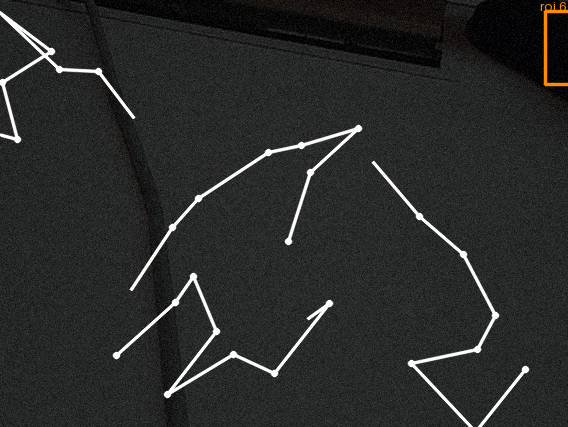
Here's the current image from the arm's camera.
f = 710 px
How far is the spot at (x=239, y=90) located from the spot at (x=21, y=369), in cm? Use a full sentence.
The spot at (x=239, y=90) and the spot at (x=21, y=369) are 24.0 cm apart.
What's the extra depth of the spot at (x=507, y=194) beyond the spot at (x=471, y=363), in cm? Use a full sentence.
The difference in camera distance, the spot at (x=507, y=194) minus the spot at (x=471, y=363), is 9.9 cm.
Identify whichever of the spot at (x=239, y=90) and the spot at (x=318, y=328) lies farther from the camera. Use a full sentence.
In terms of distance to the camera, between the spot at (x=239, y=90) and the spot at (x=318, y=328) the larger belongs to the spot at (x=239, y=90).
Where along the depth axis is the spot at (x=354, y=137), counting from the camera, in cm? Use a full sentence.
The z-distance from the camera to the spot at (x=354, y=137) is 42.1 cm.
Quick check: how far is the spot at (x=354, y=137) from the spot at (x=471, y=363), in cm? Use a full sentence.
The spot at (x=354, y=137) and the spot at (x=471, y=363) sit about 17.3 cm from each other.
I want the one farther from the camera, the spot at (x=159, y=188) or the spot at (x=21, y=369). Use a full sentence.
Of the pair the spot at (x=159, y=188) and the spot at (x=21, y=369), the one farther out is the spot at (x=159, y=188).
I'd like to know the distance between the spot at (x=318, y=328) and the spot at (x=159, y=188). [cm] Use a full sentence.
The straight-line distance between the spot at (x=318, y=328) and the spot at (x=159, y=188) is 11.7 cm.
